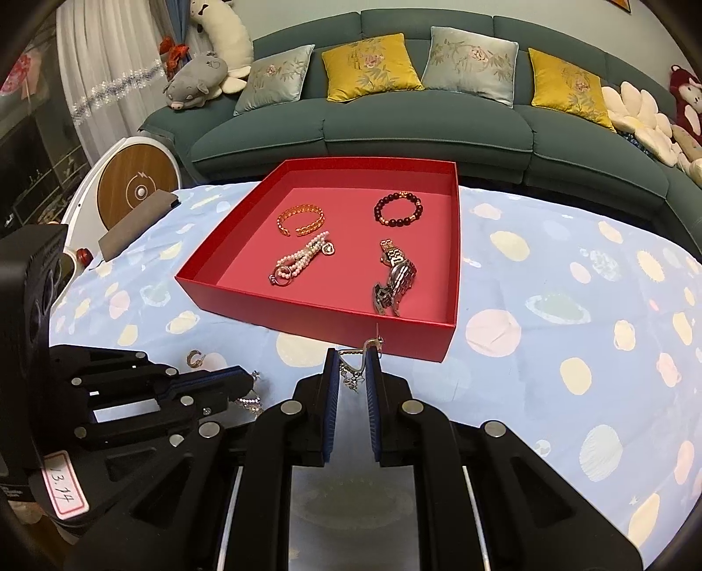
Question: depth from camera for the spot at pixel (560, 387)
Measure in centimetres.
Answer: 14.8 cm.

Question: distance camera the green sofa at (395, 127)
Measure in centimetres.
Answer: 74.7 cm.

Question: how far away is the spot at pixel (360, 215) from the camera in this shot
Measure in centimetres.
Answer: 32.0 cm.

